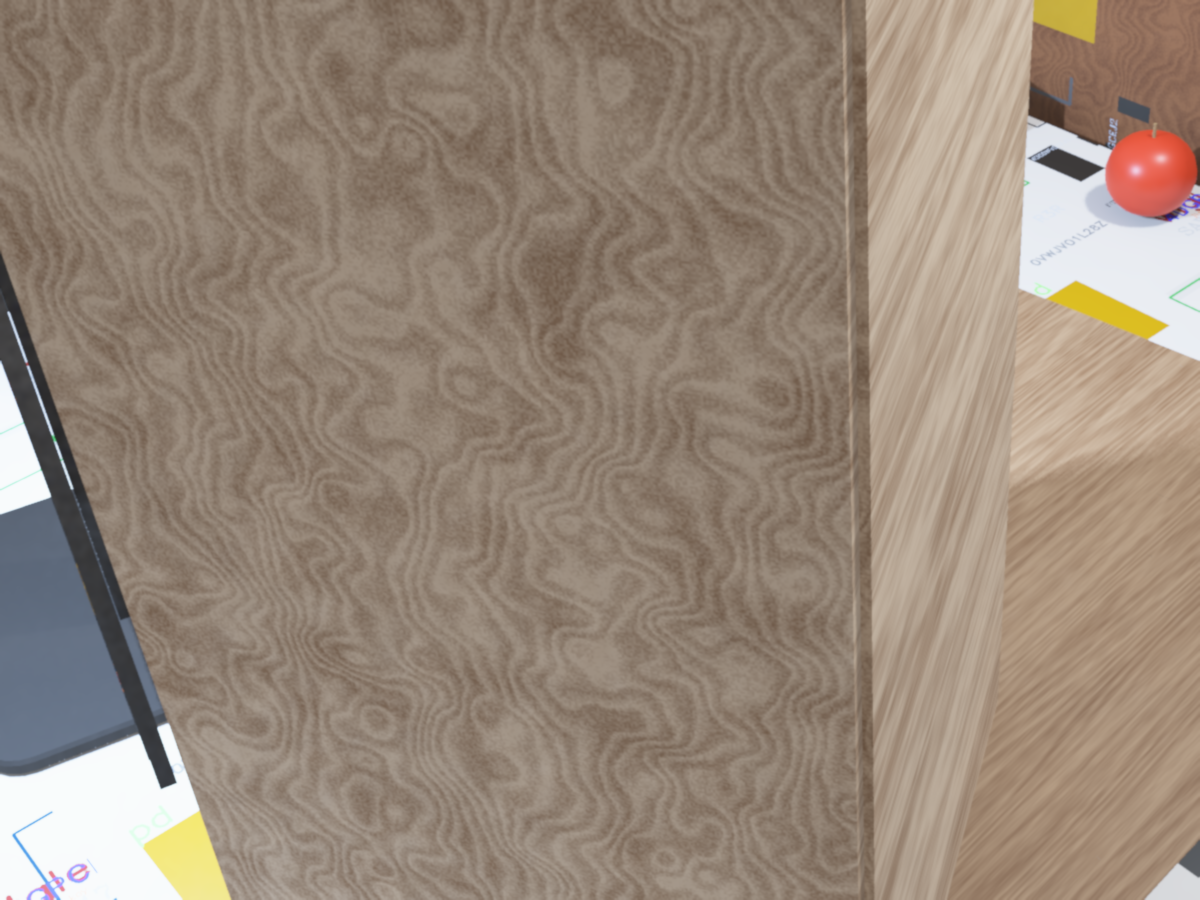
The spot at pixel (545,4) has a depth from the camera of 44.6 centimetres.
Behind the spot at pixel (719,326), at a greater camera distance, sits the spot at pixel (47,751), by 46.9 centimetres.
Looking through the camera, the spot at pixel (897,164) is about 48.9 centimetres away.
The spot at pixel (2,626) sits 103.8 centimetres from the camera.
The picture puts the spot at pixel (434,831) at a depth of 68.1 centimetres.
In this image, the depth of the spot at pixel (35,635) is roughly 102.9 centimetres.
